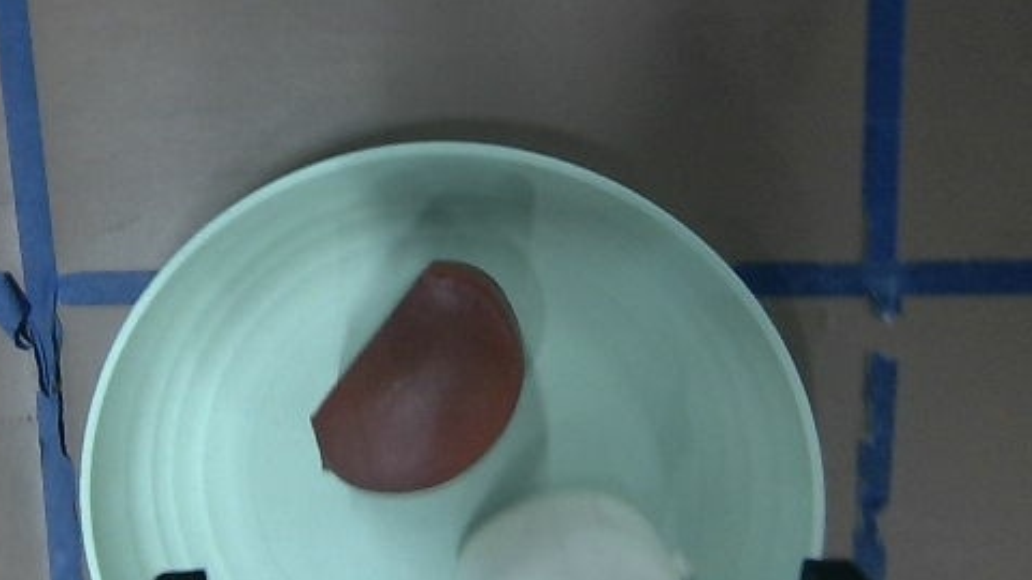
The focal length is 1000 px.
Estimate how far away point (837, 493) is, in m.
0.29
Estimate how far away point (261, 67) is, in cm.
27.7
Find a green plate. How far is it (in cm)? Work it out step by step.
Location: (665, 402)
Edge pixels: (84, 446), (818, 446)
Apparent size = 818 - 84 = 734 px
True size: about 19.3 cm
Depth = focal length * true size / apparent size = 1000 * 19.3 / 734 = 26.3 cm
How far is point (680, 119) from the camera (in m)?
0.27
